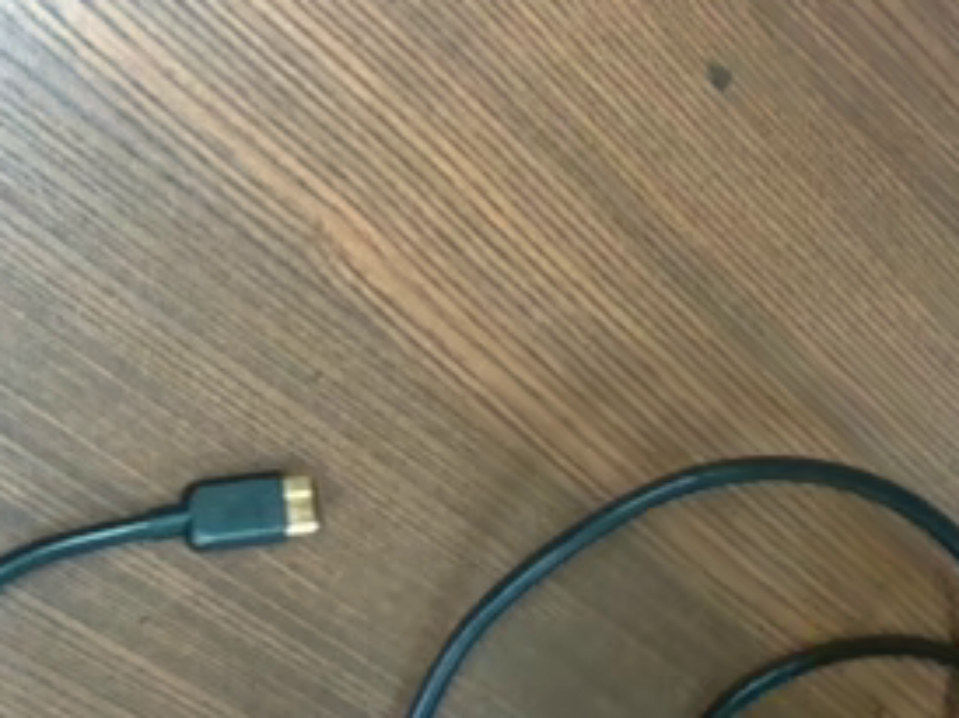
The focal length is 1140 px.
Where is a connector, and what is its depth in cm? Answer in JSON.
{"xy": [243, 509], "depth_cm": 24.4}
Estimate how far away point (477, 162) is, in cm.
23.6
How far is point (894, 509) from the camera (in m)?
0.28
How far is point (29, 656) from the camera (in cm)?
24.8
